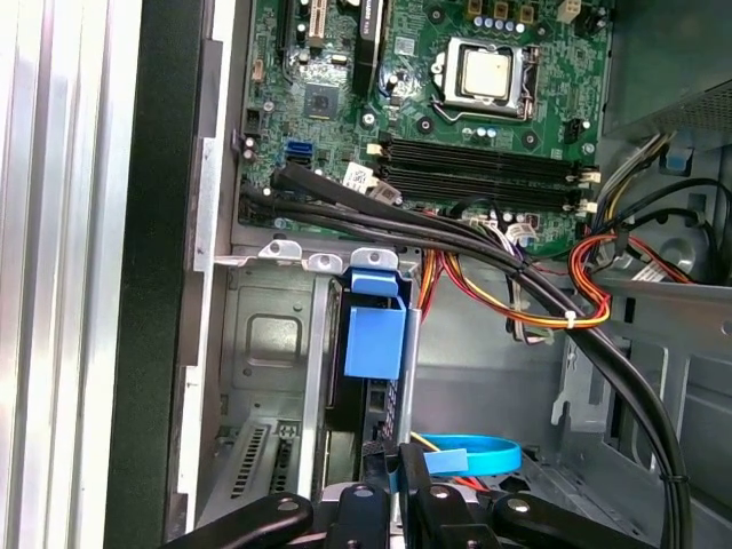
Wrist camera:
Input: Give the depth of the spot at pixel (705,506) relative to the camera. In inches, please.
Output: about 8.4 inches
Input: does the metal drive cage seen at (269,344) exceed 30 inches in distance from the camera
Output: no
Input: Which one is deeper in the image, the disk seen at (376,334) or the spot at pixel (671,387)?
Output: the spot at pixel (671,387)
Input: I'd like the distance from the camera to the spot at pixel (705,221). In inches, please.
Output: about 13.1 inches
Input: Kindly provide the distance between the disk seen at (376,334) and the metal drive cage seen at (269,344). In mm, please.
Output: about 166 millimeters
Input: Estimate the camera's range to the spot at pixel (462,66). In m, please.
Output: about 0.302 meters
